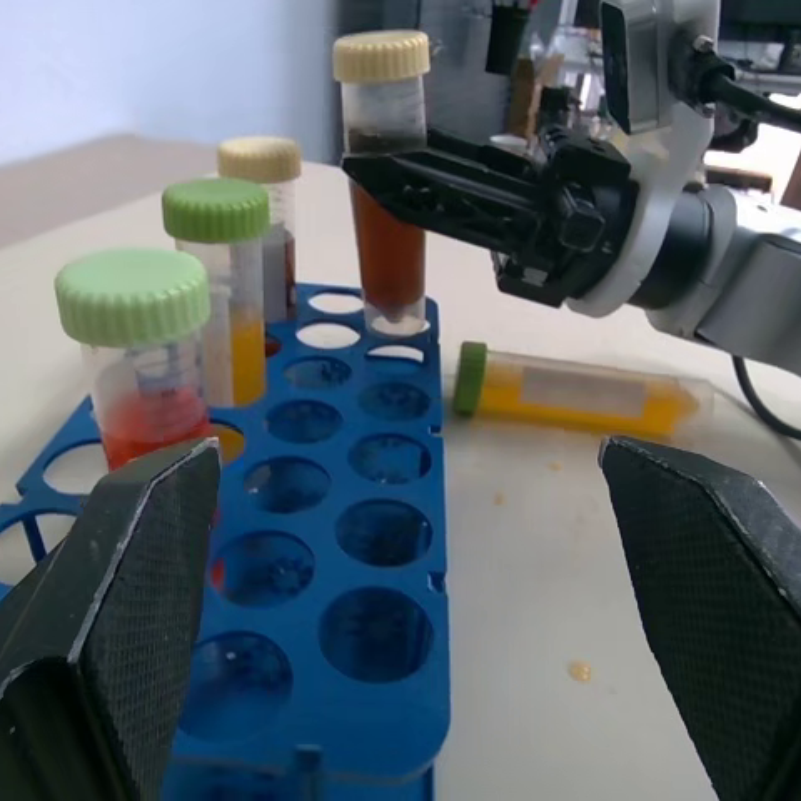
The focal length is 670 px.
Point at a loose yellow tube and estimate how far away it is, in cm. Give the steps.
Pixel: (589, 387)
Edges: (455, 377), (691, 417)
Size in pixels = √((691 − 455)² + (417 − 377)²) = 239 px
Real size ≈ 10.9 cm
Distance = focal length × real size / size in pixels = 670 × 10.9 / 239 = 30.6 cm
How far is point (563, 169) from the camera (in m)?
0.228
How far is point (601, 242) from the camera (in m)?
0.234
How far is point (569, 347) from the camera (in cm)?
38.4
